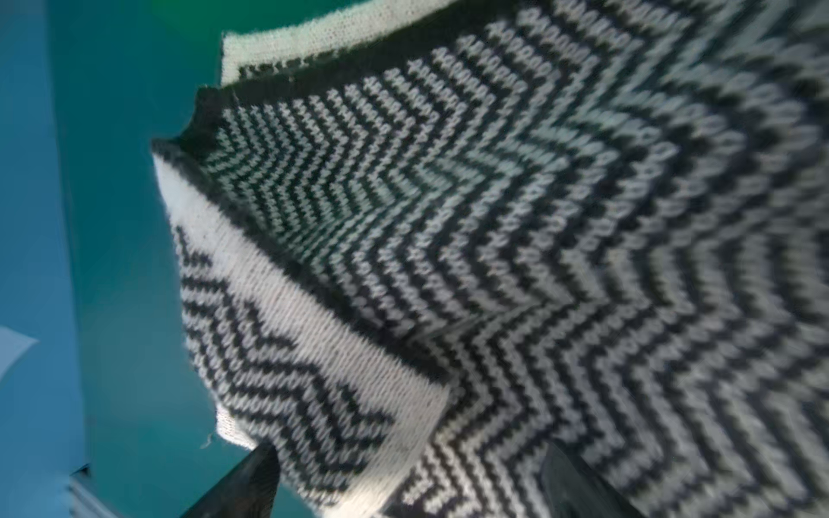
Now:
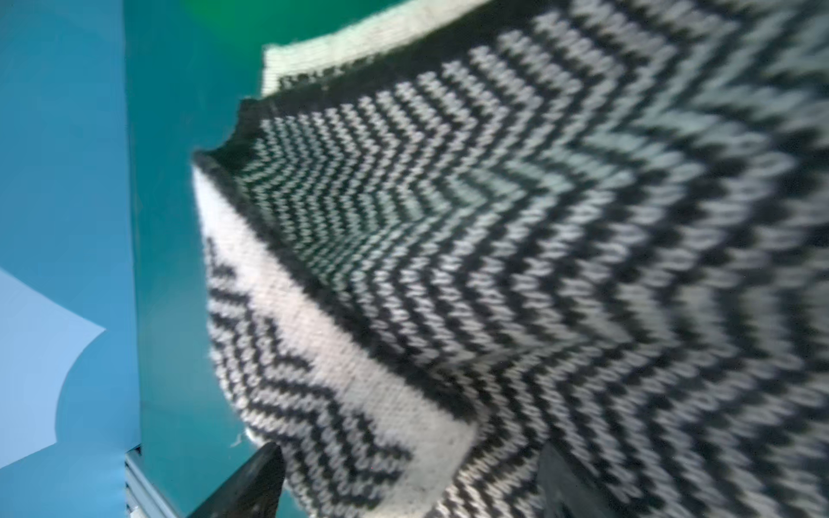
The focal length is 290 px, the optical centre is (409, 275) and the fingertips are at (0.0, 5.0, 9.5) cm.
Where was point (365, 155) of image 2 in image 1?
[334, 146]
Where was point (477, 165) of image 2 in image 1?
[441, 155]
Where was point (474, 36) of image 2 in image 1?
[435, 38]
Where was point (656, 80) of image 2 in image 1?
[584, 84]
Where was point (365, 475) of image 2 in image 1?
[351, 442]
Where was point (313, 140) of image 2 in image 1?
[279, 131]
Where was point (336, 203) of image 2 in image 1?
[307, 193]
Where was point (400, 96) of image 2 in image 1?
[367, 90]
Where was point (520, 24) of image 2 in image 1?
[475, 30]
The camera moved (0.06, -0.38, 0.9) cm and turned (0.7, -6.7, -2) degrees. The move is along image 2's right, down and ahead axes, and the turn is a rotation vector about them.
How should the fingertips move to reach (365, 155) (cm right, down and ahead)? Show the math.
Match in image 1: (334, 146)
Lens distortion: small
Corrected for the turn = (334, 146) rotated by (-0.7, 6.7, 2) degrees = (374, 151)
Parallax in x = 374 − 365 = 9 px, too small to triangulate
Depth ≈ 13.2 cm
Right of the camera ≈ -2.0 cm
Down from the camera ≈ -5.1 cm
From the fingertips = (right, down, depth) − fingertips = (-2.0, -5.1, 13.2) − (0.0, 5.0, 9.5) = (-2.0, -10.1, 3.7) cm
Between the fingers? no
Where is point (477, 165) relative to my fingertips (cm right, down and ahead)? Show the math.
Match in image 1: (441, 155)
Lens distortion: small
Corrected for the turn = (441, 155) rotated by (-0.7, 6.7, 2) degrees = (480, 158)
Parallax in y = 158 − 165 = -7 px, too small to triangulate
Depth ≈ 10.3 cm
Right of the camera ≈ 2.4 cm
Down from the camera ≈ -3.7 cm
From the fingertips = (right, down, depth) − fingertips = (2.4, -3.7, 10.3) − (0.0, 5.0, 9.5) = (2.4, -8.7, 0.8) cm
Between the fingers? no
